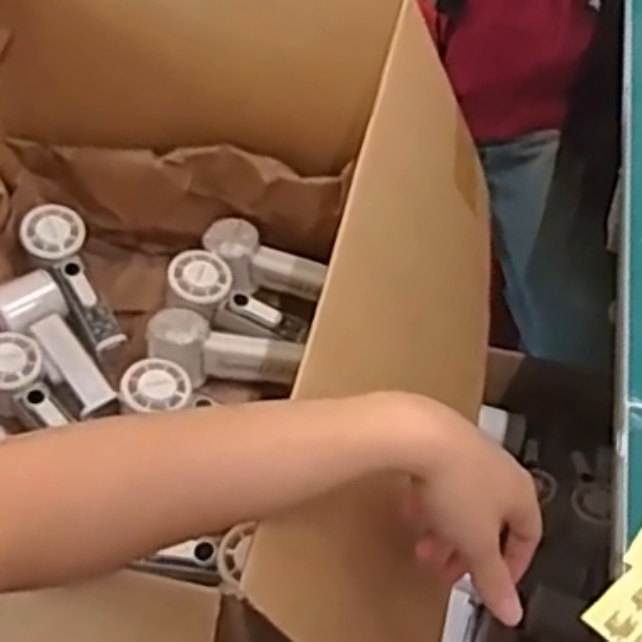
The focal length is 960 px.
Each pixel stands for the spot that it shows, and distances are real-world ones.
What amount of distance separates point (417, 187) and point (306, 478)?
0.28 meters

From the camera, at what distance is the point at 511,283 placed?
47.40 inches

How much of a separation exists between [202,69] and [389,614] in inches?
23.32

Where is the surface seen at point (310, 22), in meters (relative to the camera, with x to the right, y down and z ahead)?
(-0.009, -0.267, 0.884)

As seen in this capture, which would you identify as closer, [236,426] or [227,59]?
[236,426]

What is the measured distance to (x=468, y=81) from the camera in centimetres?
115.6

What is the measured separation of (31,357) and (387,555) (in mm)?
450

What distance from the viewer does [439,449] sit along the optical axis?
459 mm

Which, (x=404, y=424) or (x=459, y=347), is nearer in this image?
(x=404, y=424)

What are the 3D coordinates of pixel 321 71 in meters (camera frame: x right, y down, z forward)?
(0.002, -0.233, 0.918)

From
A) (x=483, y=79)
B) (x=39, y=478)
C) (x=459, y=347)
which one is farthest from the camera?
(x=483, y=79)

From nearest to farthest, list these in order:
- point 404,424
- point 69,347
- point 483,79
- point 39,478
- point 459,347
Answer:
point 39,478
point 404,424
point 459,347
point 69,347
point 483,79

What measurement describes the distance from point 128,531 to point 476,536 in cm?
17.6

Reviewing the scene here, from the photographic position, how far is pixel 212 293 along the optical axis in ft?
2.92

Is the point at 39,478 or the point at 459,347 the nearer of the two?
the point at 39,478

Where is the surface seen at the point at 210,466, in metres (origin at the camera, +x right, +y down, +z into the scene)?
(-0.048, 0.064, 0.421)

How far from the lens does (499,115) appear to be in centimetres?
115.2

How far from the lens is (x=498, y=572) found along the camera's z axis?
1.616 feet

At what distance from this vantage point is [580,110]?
1.14 meters

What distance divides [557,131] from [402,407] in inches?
30.77

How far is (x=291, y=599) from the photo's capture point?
46.1cm

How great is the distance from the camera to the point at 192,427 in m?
0.43

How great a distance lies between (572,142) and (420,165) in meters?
0.54
